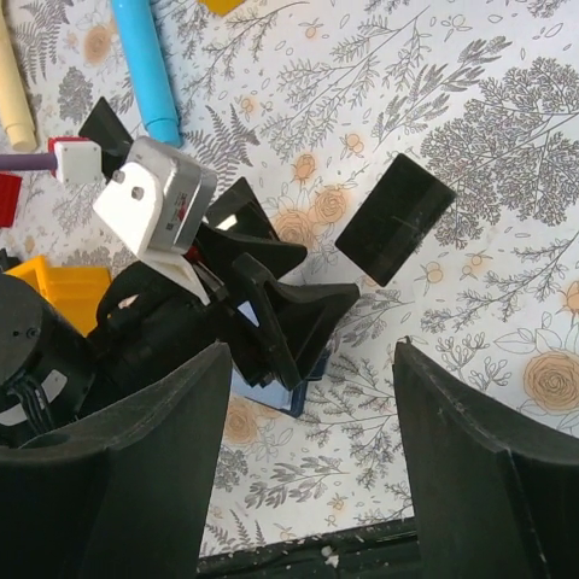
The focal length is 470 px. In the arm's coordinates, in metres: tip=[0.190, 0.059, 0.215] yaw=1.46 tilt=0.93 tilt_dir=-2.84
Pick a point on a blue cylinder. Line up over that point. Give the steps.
Blue cylinder: pixel (144, 85)
Spot straight below the gripper: (452, 314)
Gap right in the image ≈ -0.264 m
Gap up in the image ≈ 0.196 m
Image right, in the arm's axes = (cos(yaw), sin(yaw)) = (cos(1.46), sin(1.46)) = (0.111, 0.994)
Image up, in the arm's axes = (-sin(yaw), cos(yaw)) = (-0.994, 0.111)
Move = gap right × image right + gap up × image up = -0.264 × (0.111, 0.994) + 0.196 × (-0.994, 0.111) = (-0.224, -0.241) m
New position = tip + move = (0.190, 0.059) + (-0.224, -0.241) = (-0.034, -0.182) m
Distance to move = √((-0.224)² + (-0.241)²) = 0.329 m
Already lined up (within 0.02 m)? 0.329 ≥ 0.02, so no
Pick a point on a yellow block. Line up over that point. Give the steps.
Yellow block: pixel (75, 290)
Spot straight below the gripper: (452, 314)
Gap right in the image ≈ -0.337 m
Gap up in the image ≈ 0.012 m
Image right, in the arm's axes = (cos(yaw), sin(yaw)) = (cos(1.46), sin(1.46)) = (0.111, 0.994)
Image up, in the arm's axes = (-sin(yaw), cos(yaw)) = (-0.994, 0.111)
Move = gap right × image right + gap up × image up = -0.337 × (0.111, 0.994) + 0.012 × (-0.994, 0.111) = (-0.049, -0.334) m
New position = tip + move = (0.190, 0.059) + (-0.049, -0.334) = (0.141, -0.275) m
Distance to move = √((-0.049)² + (-0.334)²) = 0.338 m
Already lined up (within 0.02 m)? 0.338 ≥ 0.02, so no
